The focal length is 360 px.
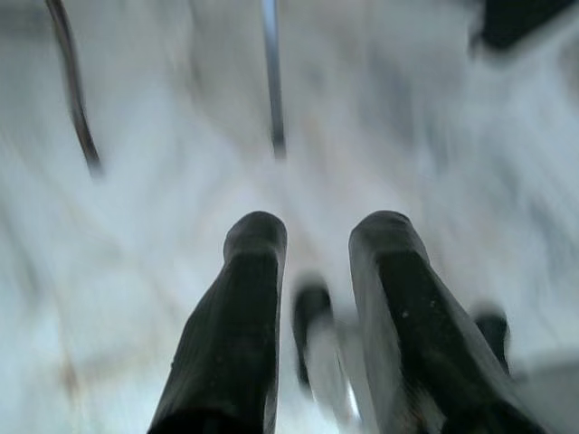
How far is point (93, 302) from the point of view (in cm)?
59.7

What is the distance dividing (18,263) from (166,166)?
11.59 inches

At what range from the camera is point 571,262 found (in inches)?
25.08

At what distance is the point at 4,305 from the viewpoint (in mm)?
589

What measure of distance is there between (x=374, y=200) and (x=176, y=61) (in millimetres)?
444

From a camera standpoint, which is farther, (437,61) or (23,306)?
(437,61)

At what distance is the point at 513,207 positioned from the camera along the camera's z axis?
652mm

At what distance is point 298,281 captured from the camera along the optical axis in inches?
24.27

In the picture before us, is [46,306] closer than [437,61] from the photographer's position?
Yes

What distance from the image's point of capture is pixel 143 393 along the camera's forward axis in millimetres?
581

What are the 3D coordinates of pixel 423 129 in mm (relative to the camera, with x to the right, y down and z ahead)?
(251, -160, 672)

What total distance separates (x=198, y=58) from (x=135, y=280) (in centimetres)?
41.6

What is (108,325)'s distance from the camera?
23.36 inches

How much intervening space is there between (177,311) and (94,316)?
0.138 m

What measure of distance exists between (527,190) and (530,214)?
4.6cm

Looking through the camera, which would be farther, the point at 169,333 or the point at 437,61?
the point at 437,61

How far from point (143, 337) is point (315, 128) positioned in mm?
465

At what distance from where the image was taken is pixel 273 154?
25.36 inches

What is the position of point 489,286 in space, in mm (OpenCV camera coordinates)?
(351, 125, 626)

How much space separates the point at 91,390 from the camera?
57.9 centimetres

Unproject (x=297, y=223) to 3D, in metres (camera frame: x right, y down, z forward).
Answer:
(0.014, 0.015, 0.630)
